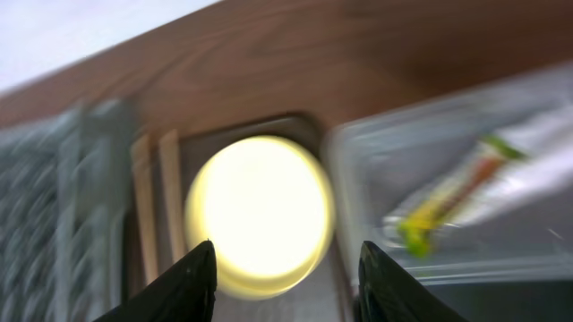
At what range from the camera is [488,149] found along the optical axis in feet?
0.904

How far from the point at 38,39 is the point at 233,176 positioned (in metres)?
0.405

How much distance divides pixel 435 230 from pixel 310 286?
0.151 m

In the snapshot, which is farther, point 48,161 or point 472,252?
point 48,161

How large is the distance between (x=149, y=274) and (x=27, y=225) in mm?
271

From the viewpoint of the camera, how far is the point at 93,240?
0.376 meters

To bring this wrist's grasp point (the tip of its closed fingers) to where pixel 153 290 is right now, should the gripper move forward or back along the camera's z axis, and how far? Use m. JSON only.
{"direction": "back", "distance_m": 0.030}

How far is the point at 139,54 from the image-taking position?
482 millimetres

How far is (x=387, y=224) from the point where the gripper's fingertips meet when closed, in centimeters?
24.2

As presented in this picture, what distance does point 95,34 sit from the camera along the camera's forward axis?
0.471 meters

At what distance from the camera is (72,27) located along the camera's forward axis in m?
0.449

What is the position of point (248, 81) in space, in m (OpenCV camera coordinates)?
(-0.049, -0.108, 0.400)

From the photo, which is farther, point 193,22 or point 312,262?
point 193,22

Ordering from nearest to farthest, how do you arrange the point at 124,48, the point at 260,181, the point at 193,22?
the point at 260,181 → the point at 193,22 → the point at 124,48

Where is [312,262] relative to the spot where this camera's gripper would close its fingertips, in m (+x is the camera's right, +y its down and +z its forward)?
(0.031, 0.077, 0.222)

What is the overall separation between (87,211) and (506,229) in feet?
1.566

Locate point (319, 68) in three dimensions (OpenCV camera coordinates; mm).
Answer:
(45, -115, 366)

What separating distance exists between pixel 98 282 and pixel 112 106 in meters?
0.258

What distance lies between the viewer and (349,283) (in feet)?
1.036

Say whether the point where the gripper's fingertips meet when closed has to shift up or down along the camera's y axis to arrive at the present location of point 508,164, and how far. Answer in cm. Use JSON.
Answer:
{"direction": "up", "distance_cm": 3.1}

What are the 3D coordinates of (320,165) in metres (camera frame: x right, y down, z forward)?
(0.043, 0.006, 0.347)

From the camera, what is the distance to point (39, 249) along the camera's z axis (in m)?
0.477

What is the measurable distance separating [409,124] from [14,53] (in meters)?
0.635

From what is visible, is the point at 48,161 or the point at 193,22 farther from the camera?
the point at 48,161

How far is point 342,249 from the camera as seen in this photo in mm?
323

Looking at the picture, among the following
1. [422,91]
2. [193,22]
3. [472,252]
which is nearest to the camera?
[472,252]

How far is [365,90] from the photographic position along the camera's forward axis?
13.44 inches
